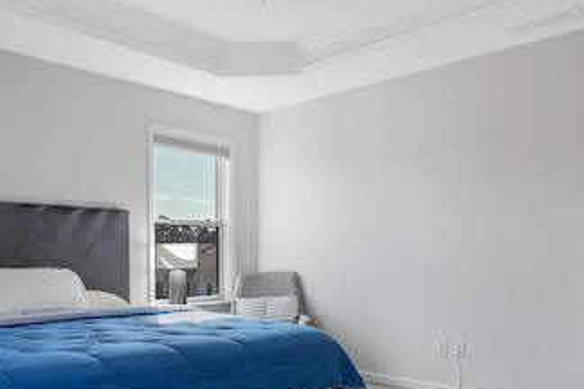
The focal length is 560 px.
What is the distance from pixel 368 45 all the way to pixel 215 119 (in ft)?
5.54

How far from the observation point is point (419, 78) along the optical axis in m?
4.69

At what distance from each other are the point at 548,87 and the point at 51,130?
11.3 ft

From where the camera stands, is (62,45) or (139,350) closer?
(139,350)

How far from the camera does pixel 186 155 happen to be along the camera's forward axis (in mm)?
5123

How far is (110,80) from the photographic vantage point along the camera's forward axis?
4467 mm

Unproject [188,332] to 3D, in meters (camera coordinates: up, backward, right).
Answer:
(-0.64, -2.49, -0.48)

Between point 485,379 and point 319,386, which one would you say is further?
point 485,379

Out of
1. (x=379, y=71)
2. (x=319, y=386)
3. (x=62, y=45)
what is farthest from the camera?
(x=379, y=71)

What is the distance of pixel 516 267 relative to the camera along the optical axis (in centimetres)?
407

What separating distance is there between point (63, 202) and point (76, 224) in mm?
209

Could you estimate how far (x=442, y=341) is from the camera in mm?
4311

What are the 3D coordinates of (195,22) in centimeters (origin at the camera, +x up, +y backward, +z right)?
(120, -410, -70)

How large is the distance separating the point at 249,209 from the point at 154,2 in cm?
236

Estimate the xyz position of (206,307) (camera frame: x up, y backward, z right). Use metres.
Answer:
(-1.03, -4.95, -0.78)

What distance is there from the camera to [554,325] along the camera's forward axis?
3869 mm

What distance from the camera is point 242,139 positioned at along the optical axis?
559cm

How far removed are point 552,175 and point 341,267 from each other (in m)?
1.76

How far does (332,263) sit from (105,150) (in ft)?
7.14

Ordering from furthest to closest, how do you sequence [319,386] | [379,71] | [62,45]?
[379,71], [62,45], [319,386]

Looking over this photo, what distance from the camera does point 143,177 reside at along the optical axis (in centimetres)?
459

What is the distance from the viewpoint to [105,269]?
408cm
